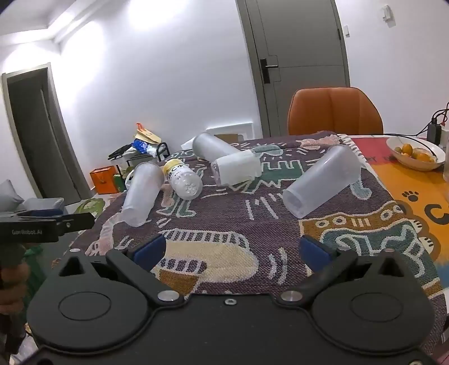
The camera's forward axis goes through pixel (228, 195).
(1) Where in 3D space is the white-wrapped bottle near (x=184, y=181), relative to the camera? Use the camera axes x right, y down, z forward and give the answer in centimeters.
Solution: (-9.7, -1.0, 44.5)
